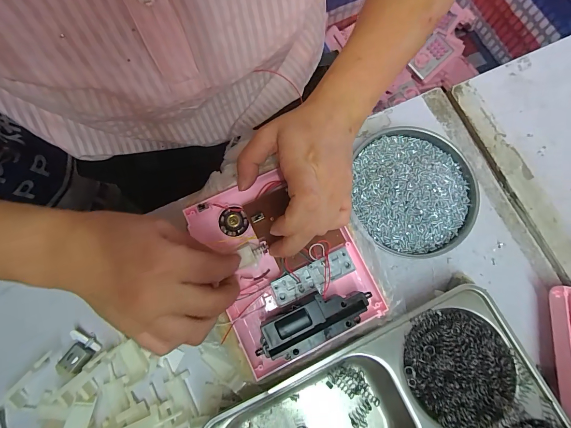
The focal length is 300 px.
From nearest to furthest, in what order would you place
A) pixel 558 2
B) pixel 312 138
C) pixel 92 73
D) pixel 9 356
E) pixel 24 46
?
pixel 24 46 < pixel 92 73 < pixel 312 138 < pixel 9 356 < pixel 558 2

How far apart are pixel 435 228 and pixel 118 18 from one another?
1.025 feet

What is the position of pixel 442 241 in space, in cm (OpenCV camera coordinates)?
(16.1, 2.8, 30.9)

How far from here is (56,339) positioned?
289mm

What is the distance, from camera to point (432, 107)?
35.4cm

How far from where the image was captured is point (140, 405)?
27.7cm

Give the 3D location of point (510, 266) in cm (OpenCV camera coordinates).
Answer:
(23.9, 5.6, 32.0)

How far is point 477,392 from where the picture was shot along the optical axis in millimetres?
258

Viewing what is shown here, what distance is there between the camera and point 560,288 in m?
0.29

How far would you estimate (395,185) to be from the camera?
0.31 m

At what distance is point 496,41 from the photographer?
1.11 metres

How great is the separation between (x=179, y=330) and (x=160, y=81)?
0.595ft

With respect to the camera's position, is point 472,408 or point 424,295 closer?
point 472,408

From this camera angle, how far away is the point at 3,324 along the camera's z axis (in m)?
0.29

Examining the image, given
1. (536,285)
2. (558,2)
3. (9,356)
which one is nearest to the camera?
(9,356)

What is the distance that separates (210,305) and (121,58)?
0.589 feet

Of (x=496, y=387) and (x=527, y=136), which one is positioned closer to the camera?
(x=496, y=387)

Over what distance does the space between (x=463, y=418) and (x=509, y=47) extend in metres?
1.31

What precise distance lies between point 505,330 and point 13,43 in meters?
0.41

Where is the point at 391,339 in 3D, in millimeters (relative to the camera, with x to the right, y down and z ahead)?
(94, 112, 267)

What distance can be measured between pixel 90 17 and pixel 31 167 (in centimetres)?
54.4

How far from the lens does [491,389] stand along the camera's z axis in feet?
0.85

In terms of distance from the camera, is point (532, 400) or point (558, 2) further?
point (558, 2)
